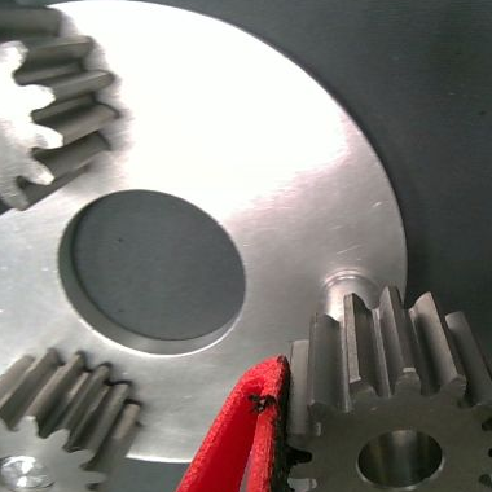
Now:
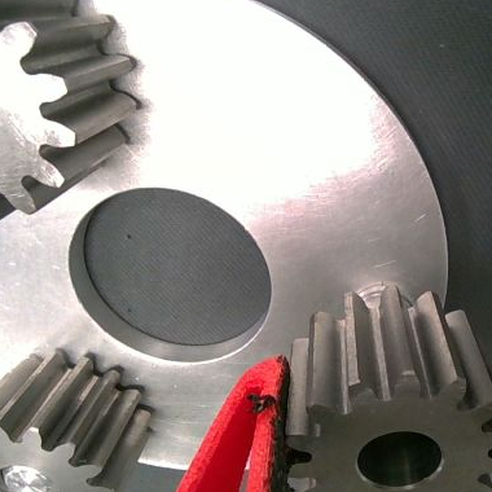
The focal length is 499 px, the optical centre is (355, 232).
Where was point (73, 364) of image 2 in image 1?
[64, 362]
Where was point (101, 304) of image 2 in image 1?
[90, 306]
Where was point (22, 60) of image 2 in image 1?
[14, 73]
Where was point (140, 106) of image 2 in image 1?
[118, 116]
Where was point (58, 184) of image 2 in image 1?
[48, 182]
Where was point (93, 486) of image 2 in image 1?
[87, 471]
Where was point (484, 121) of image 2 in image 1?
[435, 123]
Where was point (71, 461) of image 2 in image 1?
[66, 447]
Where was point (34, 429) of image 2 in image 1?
[30, 417]
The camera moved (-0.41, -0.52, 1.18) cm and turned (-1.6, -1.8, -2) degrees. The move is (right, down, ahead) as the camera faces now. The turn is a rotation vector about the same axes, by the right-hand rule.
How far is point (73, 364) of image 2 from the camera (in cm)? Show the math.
Match in image 1: (64, 362)
Lens distortion: small
Without the rotation = (64, 362) rotated by (1.6, 1.8, 2) degrees = (82, 335)
Disparity in y = 335 - 364 = -29 px
Pixels from centre = 335 - 232 = 103 px
Depth = (focal length * move down - pixels from centre * move ahead) / disparity = (499 * (-0.52) - 103 * 1.18) / (-29) = (-259.48 - 121.54) / (-29) = -381.02 / (-29) = 13.1 cm
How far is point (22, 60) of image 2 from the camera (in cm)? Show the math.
Match in image 1: (14, 73)
Lens distortion: too large to triangulate
Depth ≈ 7.6 cm
